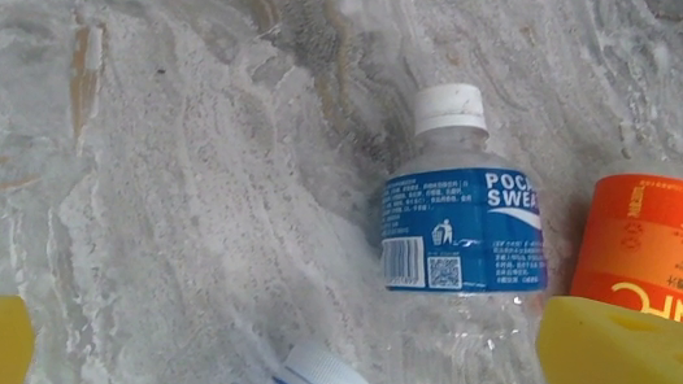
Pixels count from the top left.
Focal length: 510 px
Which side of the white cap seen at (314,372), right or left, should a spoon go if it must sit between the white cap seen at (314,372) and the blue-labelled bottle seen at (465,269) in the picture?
right
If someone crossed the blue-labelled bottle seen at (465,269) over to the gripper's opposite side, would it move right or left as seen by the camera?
left
